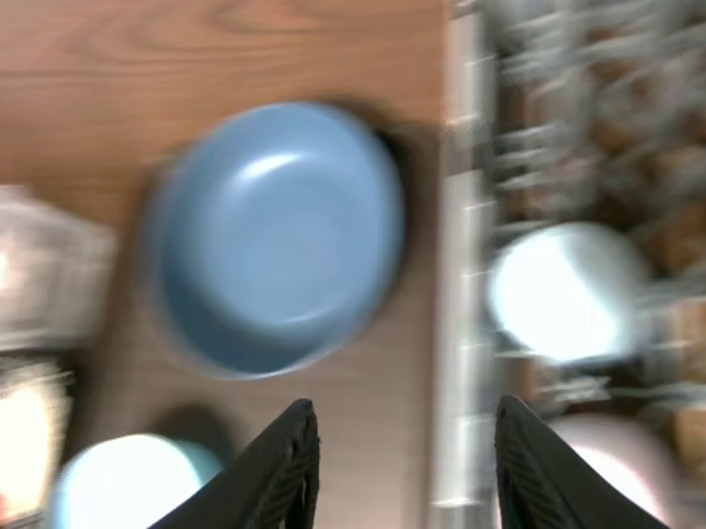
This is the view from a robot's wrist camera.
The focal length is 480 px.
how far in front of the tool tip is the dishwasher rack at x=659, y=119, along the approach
24.1 cm
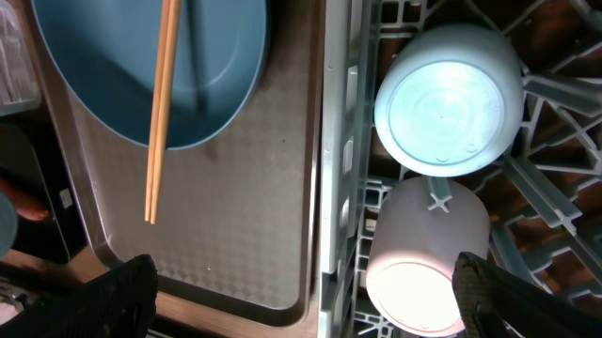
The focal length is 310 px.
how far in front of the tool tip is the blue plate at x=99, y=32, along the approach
22.4 cm
